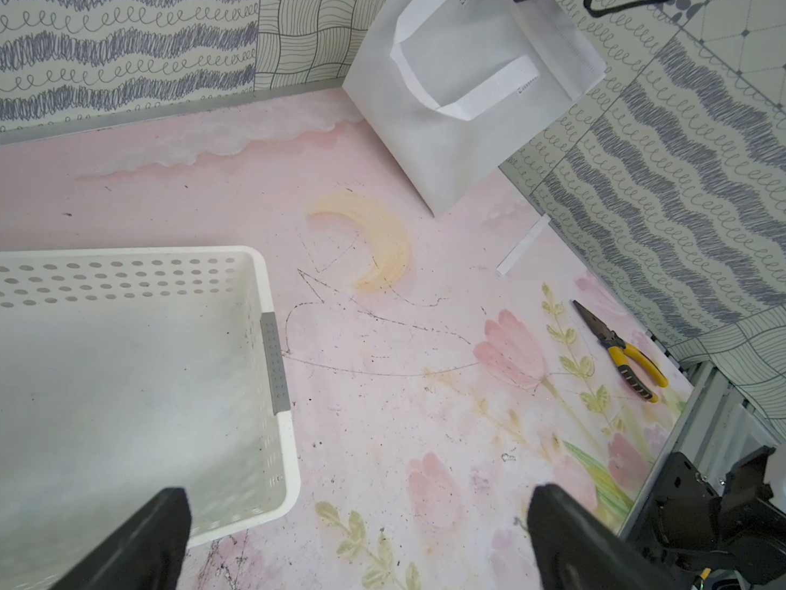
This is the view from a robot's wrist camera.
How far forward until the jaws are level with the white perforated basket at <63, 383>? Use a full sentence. Counting only the direction the gripper points, the white perforated basket at <63, 383> is ahead of the jaw tips by 185 mm.
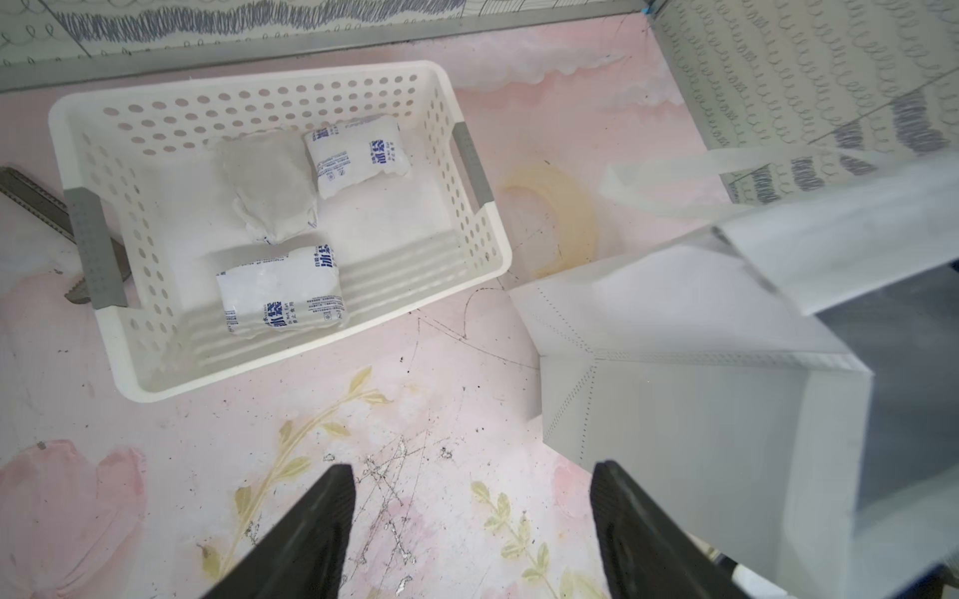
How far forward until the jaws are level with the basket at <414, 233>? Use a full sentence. Counting only the direction the gripper points, the basket at <414, 233> is ahead of the jaw tips by 303 mm.
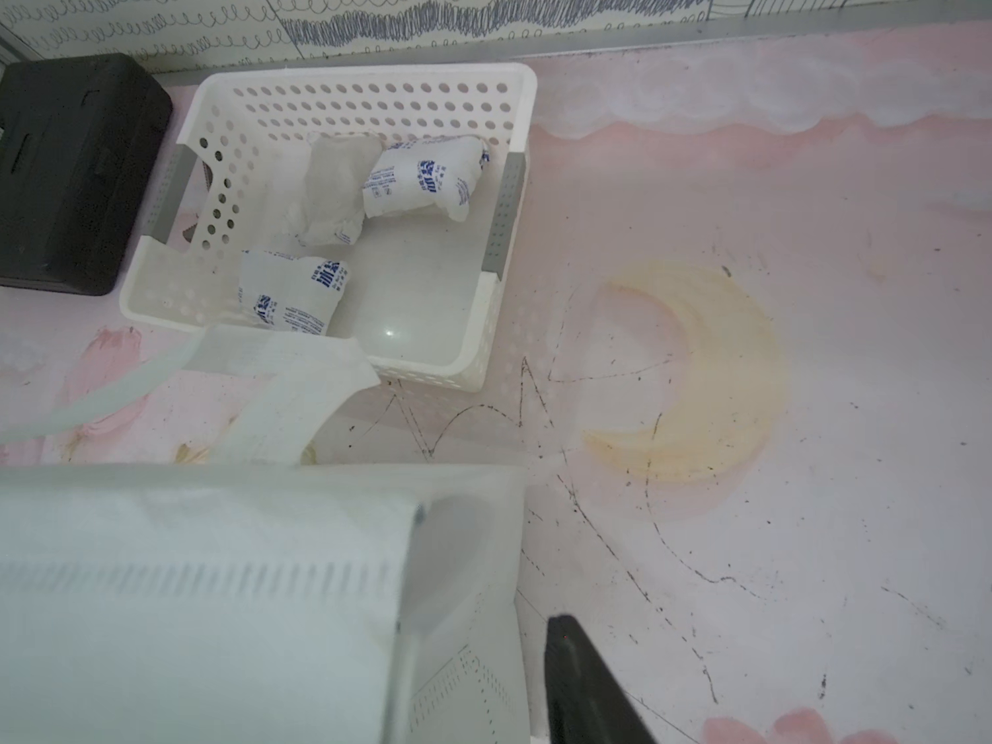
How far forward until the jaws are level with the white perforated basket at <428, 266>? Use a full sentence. Counting only the direction the gripper points, the white perforated basket at <428, 266> is ahead of the jaw tips by 321 mm.
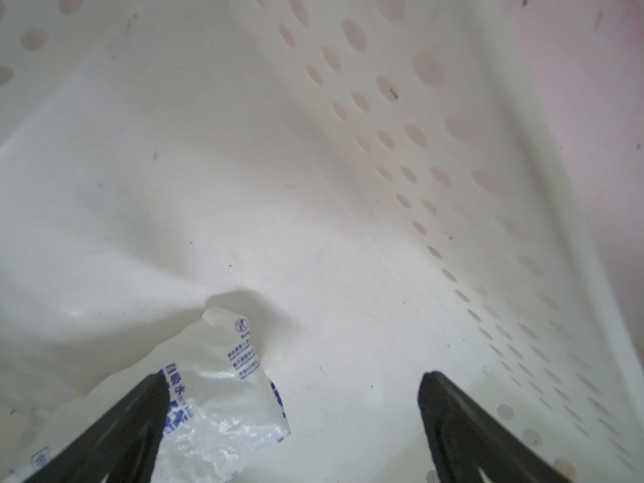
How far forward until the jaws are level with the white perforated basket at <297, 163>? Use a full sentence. Counting only the direction the gripper points, the white perforated basket at <297, 163> is ahead of the jaw tips by 60 mm.
